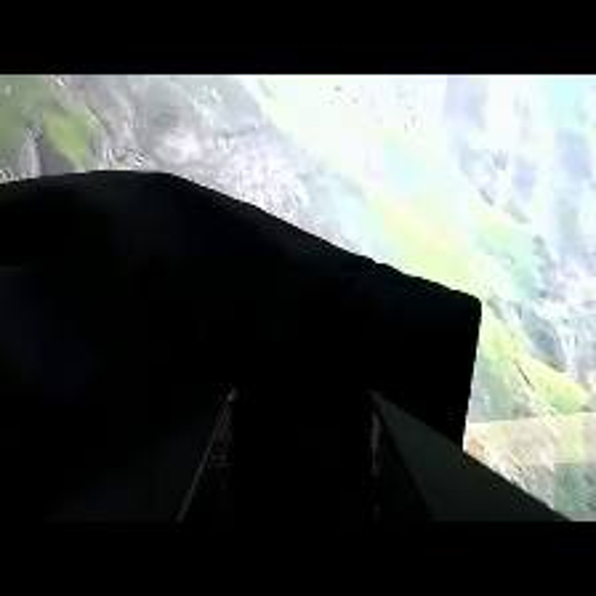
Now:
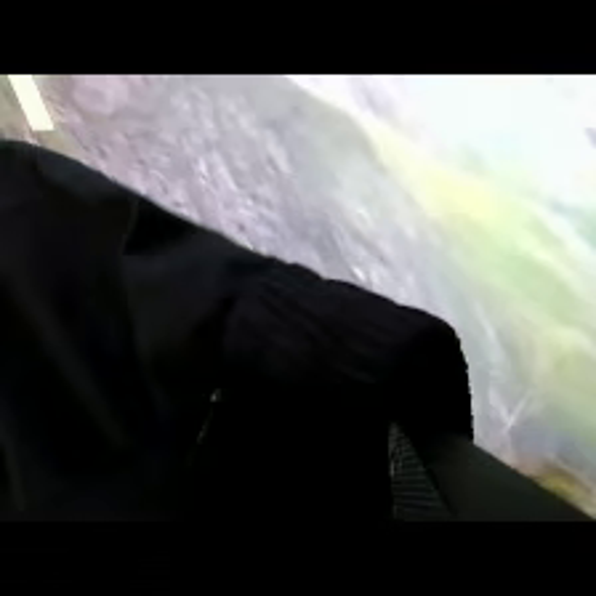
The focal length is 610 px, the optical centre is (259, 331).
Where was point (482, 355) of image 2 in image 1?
hidden
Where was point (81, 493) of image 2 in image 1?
on the gripper
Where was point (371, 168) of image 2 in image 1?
[385, 216]
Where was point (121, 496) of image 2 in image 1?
on the gripper
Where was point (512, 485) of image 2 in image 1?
on the gripper
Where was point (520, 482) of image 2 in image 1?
on the gripper
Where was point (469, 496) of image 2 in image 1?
on the gripper
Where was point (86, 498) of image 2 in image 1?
on the gripper
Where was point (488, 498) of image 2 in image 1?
on the gripper
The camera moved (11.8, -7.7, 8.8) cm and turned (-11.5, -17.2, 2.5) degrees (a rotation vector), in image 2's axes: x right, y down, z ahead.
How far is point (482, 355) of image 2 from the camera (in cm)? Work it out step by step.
Match in image 1: hidden, so can't triangulate
Estimated depth ≈ 17.9 cm
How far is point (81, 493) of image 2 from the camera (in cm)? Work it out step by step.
Match in image 1: it moves with the camera, so can't triangulate
Estimated depth ≈ 11.2 cm
